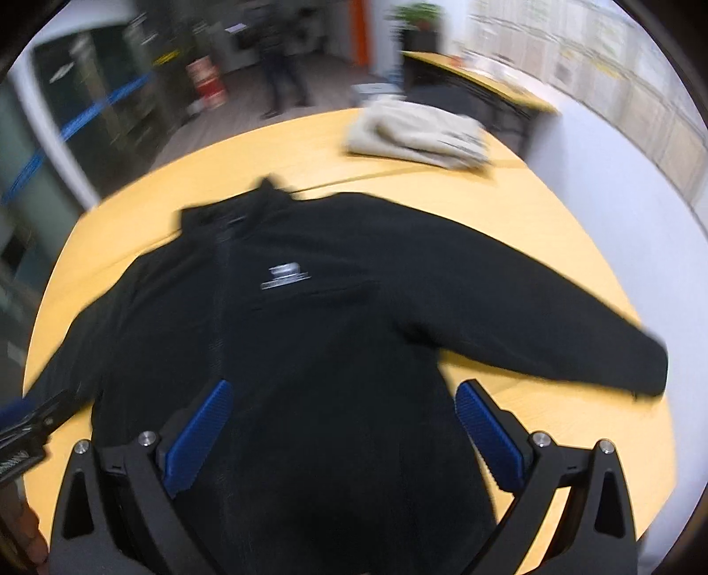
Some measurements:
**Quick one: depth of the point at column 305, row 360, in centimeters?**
29.3 cm.

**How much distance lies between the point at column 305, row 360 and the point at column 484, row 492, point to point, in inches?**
10.1 in.

